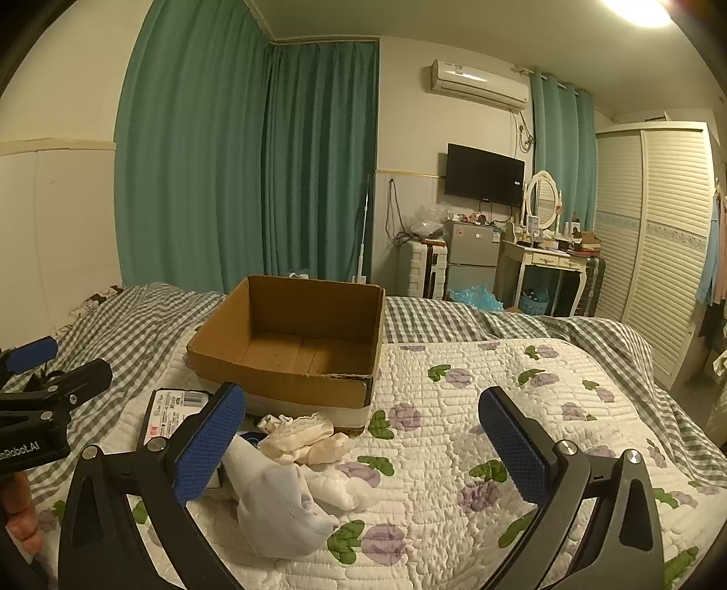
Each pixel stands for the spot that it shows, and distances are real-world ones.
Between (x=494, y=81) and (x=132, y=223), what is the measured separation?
2616 millimetres

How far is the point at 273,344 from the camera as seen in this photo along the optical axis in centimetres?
43.9

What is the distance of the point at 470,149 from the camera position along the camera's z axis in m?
1.88

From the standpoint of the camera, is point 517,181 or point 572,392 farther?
point 517,181

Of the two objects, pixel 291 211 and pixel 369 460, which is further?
pixel 291 211

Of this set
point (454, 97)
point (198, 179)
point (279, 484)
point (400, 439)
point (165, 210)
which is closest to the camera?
point (279, 484)

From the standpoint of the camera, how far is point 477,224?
6.006ft

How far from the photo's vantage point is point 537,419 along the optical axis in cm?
25.4

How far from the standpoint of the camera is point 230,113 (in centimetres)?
126.2

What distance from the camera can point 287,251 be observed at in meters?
2.24

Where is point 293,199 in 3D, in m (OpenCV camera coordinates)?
(-0.563, -0.847, 2.090)

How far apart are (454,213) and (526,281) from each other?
850mm

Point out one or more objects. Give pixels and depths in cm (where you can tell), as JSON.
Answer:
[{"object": "bed", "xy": [455, 318], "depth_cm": 56.0}, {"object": "white flowered quilt", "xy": [523, 409]}, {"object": "open cardboard box", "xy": [291, 345], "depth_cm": 44.0}]

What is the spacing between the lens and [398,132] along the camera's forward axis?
1.92 meters

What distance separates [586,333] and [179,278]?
4.764 ft

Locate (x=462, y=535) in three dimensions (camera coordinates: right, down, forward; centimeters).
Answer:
(9.2, 21.4, 18.1)

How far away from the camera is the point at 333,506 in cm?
20.6

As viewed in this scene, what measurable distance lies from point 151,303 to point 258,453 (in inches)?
20.27
